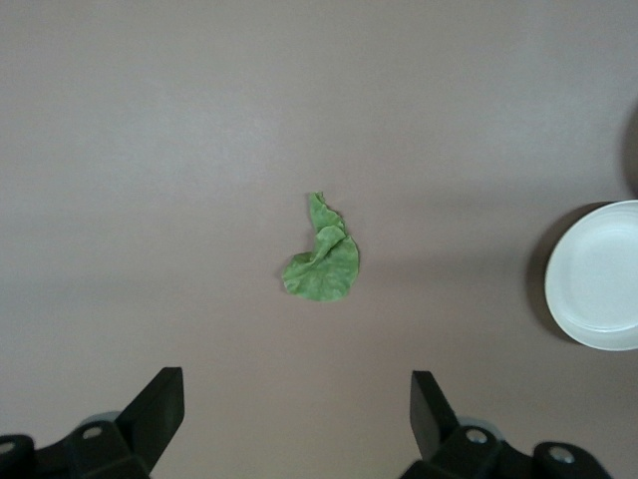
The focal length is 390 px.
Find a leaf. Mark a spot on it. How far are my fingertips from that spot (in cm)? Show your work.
Where the fingertips would meet: pixel (297, 390), depth ~ 16.4 cm
Leaf: pixel (322, 273), depth ~ 52.3 cm
Forward = object depth - fingertip depth = 52.3 - 16.4 = 35.9 cm
Right of the fingertips ~ 1.1 cm
Down from the fingertips ~ -2.2 cm
Distance = sqrt(forward**2 + right**2 + down**2) = sqrt(35.9**2 + 1.1**2 + (-2.2)**2) = 36.0 cm
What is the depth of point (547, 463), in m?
0.092
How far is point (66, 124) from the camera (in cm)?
50.0
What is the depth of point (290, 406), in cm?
56.8
